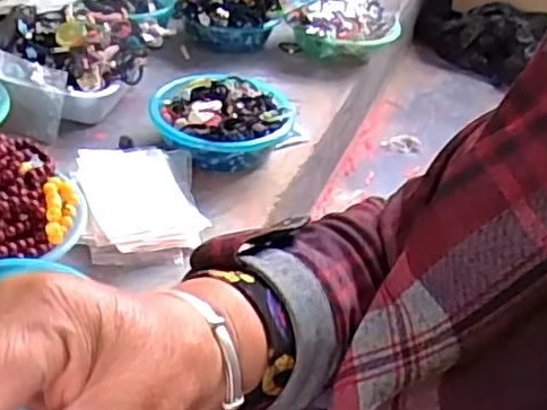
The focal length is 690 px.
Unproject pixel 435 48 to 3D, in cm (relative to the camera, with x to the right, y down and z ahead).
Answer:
(48.2, -47.0, 209.7)

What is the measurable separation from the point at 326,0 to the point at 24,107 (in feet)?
2.205

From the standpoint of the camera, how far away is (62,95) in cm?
107.4

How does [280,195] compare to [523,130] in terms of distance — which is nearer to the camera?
[523,130]

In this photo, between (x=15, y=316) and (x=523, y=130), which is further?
(x=523, y=130)

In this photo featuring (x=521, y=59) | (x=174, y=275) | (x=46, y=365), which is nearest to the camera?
(x=46, y=365)

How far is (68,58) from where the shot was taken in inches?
43.34

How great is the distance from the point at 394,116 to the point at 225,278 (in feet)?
4.797

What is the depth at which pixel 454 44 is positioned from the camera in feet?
6.470

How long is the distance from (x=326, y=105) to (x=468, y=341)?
1052mm

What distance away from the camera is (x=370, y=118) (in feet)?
5.404

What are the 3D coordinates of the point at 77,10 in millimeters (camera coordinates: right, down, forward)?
(-340, -337, 1169)

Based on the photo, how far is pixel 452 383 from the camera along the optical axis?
217 millimetres

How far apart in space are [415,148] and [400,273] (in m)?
1.355

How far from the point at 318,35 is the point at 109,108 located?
1.532ft

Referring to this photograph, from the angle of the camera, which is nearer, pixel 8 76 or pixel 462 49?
pixel 8 76

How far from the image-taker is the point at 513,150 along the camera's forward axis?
230 mm

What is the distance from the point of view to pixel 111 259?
883mm

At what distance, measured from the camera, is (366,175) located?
150.1cm

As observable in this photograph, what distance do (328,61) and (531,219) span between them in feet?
4.092

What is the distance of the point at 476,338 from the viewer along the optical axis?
0.795 ft

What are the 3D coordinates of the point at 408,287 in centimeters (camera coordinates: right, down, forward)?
(5.0, 3.1, 26.3)

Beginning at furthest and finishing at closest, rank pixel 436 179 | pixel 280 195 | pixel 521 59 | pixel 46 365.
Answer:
pixel 521 59 > pixel 280 195 > pixel 436 179 > pixel 46 365
